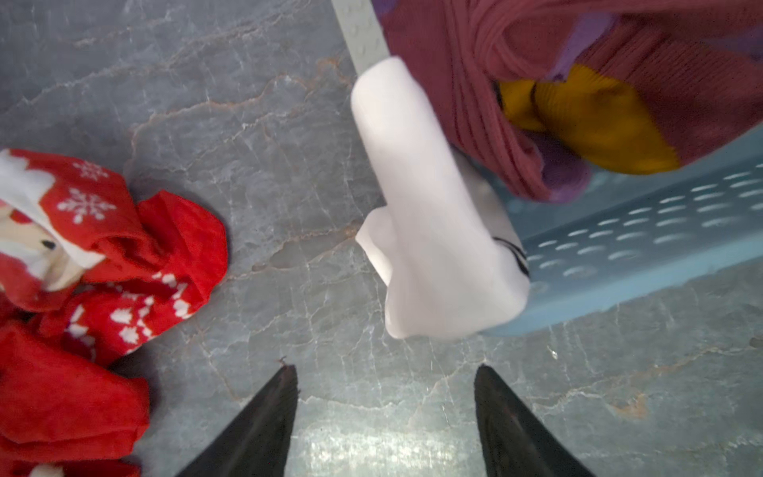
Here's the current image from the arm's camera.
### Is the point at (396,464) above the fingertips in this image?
No.

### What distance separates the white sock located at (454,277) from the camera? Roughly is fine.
It's roughly 76 millimetres from the lens.

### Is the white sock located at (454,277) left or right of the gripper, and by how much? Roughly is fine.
Should be 20 millimetres right.

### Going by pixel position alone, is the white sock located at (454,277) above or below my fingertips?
The white sock located at (454,277) appears above the fingertips in the image.

